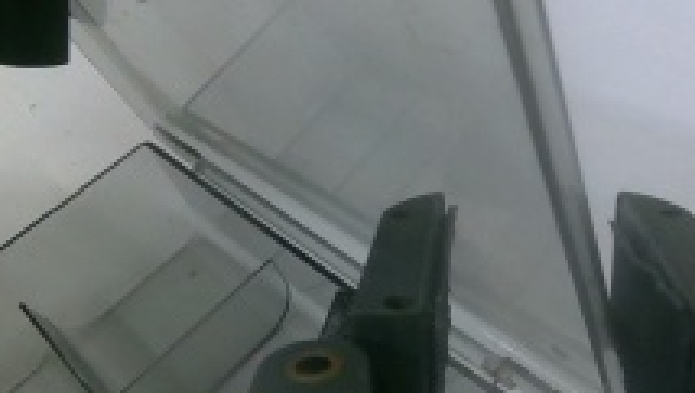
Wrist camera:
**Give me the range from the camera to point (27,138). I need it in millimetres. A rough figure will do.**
About 361mm.

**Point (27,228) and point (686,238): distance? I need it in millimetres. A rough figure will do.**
About 200mm.

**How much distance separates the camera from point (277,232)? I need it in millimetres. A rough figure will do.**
About 197mm.

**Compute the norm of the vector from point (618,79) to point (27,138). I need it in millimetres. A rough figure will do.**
About 271mm.

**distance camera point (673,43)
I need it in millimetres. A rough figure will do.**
About 259mm.

